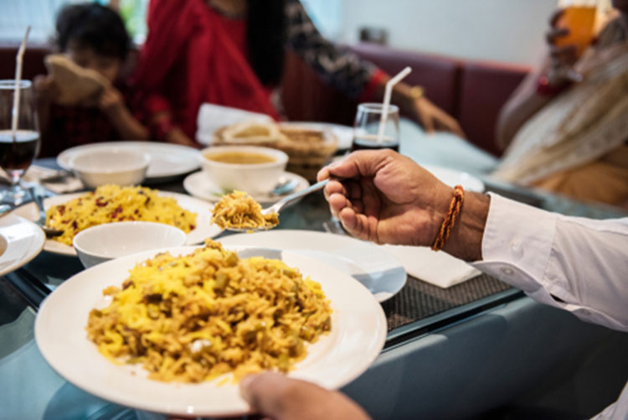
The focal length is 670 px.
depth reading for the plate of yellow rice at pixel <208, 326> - 52.9 cm.
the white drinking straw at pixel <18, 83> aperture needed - 0.5 cm.
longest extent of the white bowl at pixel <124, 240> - 11.2 cm.
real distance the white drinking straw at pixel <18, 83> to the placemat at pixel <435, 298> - 56.0 cm.
